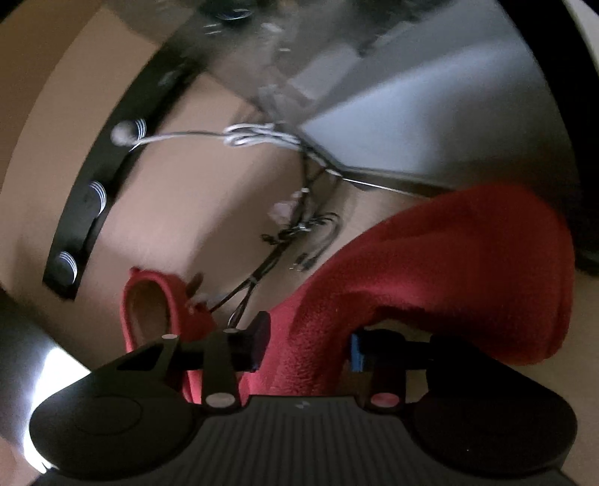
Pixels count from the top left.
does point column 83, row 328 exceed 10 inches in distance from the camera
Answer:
Yes
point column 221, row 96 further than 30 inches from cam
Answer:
No
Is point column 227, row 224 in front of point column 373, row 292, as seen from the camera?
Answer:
No
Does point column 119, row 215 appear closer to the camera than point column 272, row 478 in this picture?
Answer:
No
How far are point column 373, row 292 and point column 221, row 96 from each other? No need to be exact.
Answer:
14 inches
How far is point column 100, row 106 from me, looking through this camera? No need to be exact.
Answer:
12 inches
